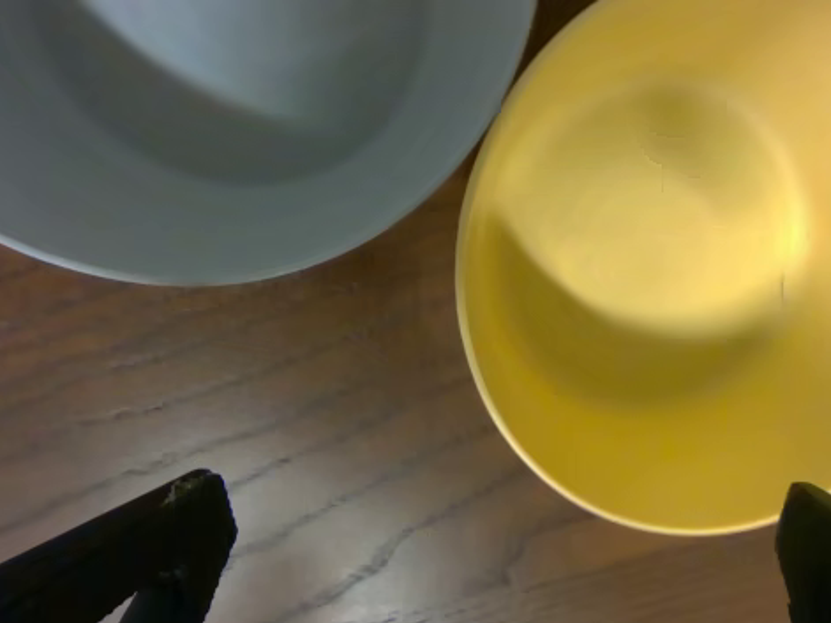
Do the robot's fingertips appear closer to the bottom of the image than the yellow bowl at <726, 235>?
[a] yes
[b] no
[a] yes

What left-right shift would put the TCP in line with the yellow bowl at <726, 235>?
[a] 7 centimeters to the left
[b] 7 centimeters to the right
[b] 7 centimeters to the right

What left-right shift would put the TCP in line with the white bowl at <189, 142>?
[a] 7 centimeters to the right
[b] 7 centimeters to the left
[b] 7 centimeters to the left

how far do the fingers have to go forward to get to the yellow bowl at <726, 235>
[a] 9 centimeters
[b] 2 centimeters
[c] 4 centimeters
[a] 9 centimeters

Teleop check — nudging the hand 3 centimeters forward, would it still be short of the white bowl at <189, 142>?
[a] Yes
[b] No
[a] Yes

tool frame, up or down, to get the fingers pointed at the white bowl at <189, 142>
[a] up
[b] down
[a] up

